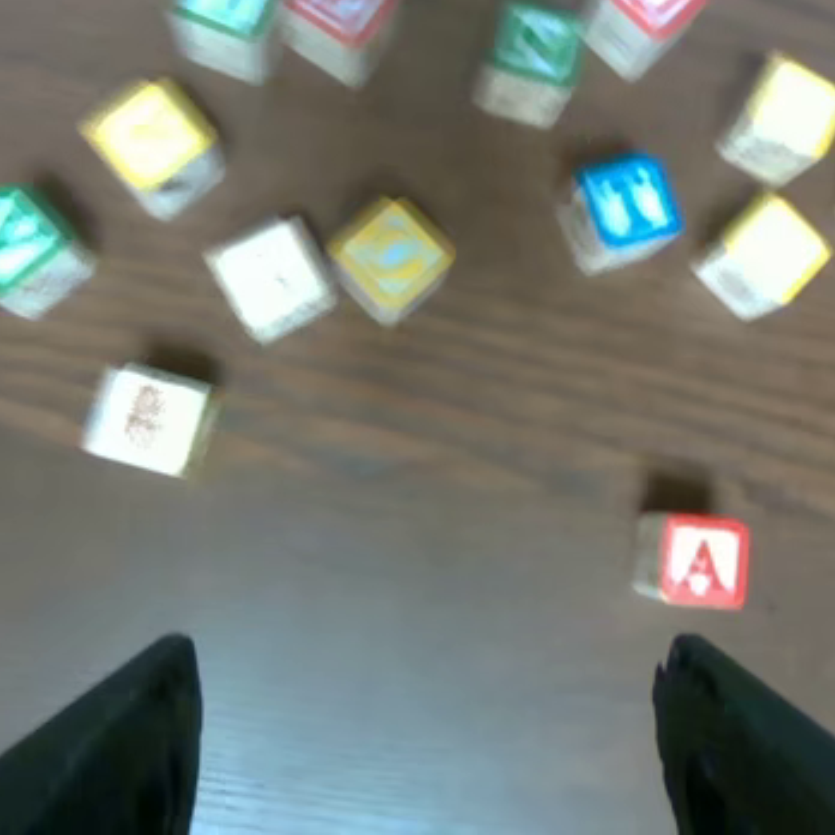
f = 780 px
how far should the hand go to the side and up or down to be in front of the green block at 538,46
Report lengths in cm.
Right: 4.3 centimeters; up: 6.4 centimeters.
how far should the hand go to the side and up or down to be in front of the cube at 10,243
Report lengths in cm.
Left: 13.9 centimeters; up: 0.6 centimeters.
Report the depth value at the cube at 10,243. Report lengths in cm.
26.1 centimeters.
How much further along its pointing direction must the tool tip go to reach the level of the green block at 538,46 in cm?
24.7 centimeters.
